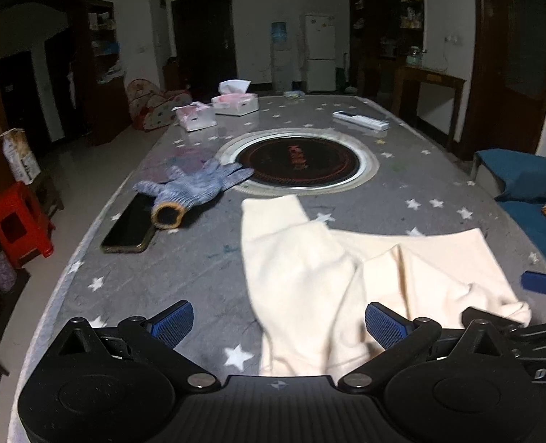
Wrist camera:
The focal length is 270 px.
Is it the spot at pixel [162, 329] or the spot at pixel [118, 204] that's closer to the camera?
The spot at pixel [162, 329], I think.

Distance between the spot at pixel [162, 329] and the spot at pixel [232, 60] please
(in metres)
Around 4.98 m, point to point.

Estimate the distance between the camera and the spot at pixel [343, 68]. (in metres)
It's about 4.07 m away.

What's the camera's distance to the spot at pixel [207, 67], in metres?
Somewhere near 4.08 m.

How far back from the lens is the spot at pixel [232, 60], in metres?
I'd say 4.09 m.

